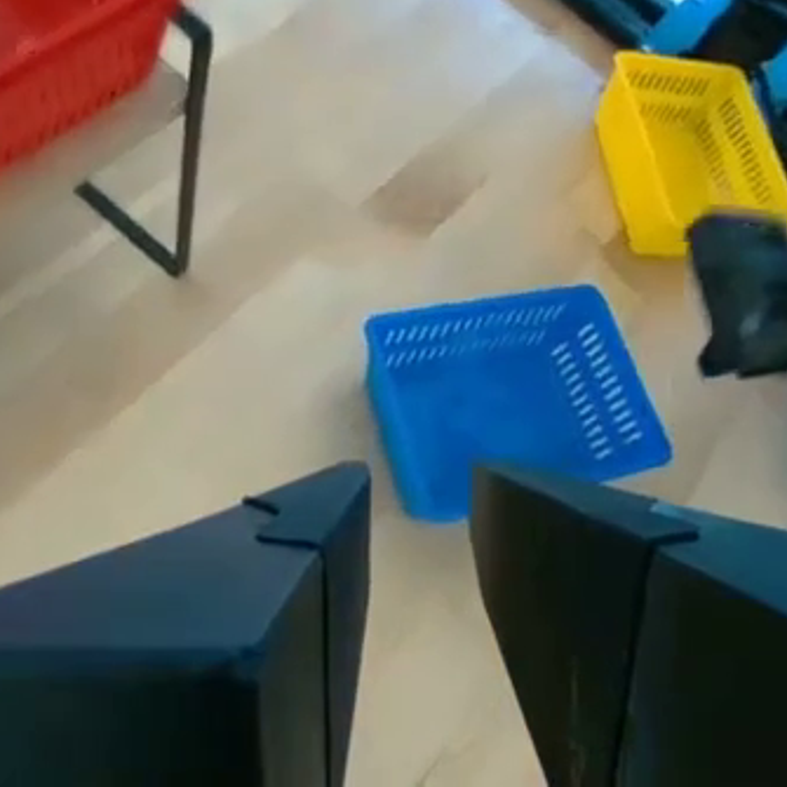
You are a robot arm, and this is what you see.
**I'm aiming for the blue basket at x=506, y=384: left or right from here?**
right

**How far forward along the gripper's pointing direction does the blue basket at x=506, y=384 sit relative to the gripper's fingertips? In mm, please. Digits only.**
355

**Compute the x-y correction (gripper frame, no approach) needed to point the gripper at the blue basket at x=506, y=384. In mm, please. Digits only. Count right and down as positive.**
93, 117

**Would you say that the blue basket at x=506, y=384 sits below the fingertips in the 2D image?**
no

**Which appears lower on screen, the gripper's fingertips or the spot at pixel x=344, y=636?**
the spot at pixel x=344, y=636

